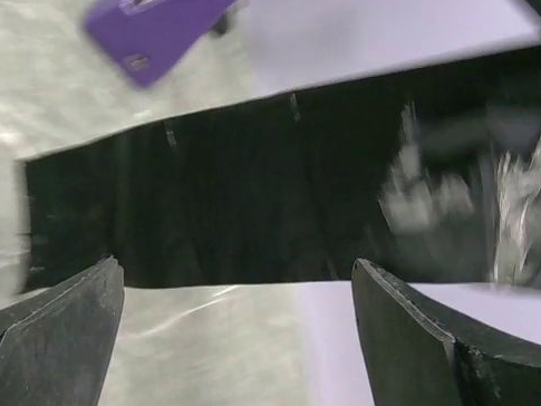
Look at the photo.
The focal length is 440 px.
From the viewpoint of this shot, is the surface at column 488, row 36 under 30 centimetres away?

no

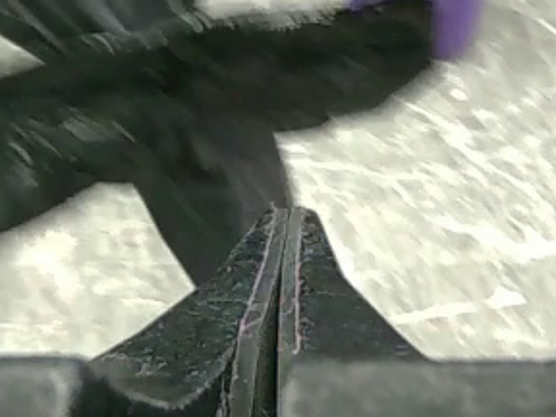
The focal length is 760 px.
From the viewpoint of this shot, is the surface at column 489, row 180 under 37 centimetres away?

no

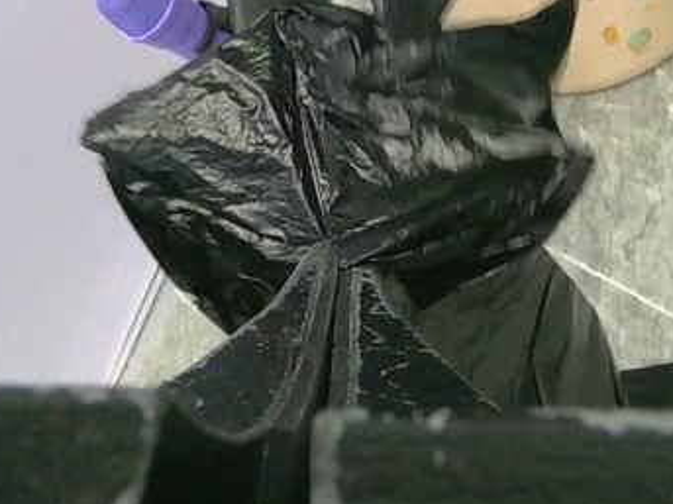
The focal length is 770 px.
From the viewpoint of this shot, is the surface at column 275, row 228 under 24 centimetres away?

yes

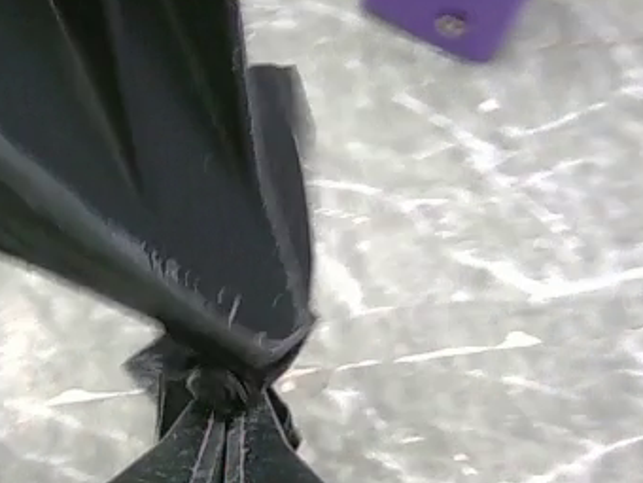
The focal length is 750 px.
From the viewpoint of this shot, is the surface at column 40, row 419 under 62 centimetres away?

yes

